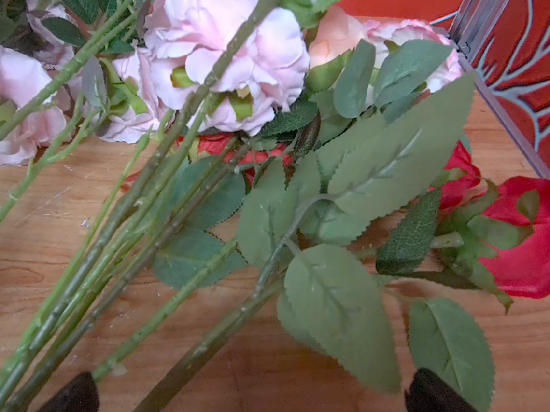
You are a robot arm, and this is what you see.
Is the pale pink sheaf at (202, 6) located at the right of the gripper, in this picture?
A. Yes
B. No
B.
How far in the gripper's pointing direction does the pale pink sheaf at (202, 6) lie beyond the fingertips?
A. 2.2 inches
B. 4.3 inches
B.
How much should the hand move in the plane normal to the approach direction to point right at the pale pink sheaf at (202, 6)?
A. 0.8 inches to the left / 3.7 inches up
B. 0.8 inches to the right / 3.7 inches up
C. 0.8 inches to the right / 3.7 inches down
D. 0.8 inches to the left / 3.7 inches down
A.
